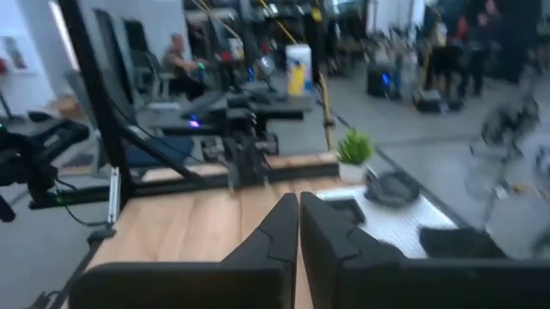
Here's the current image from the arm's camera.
pixel <457, 158> distance from lens	2.8 meters
pixel <48, 211> ↔ pixel <457, 158> distance	3.2 meters
pixel <339, 133> camera distance	3.6 meters
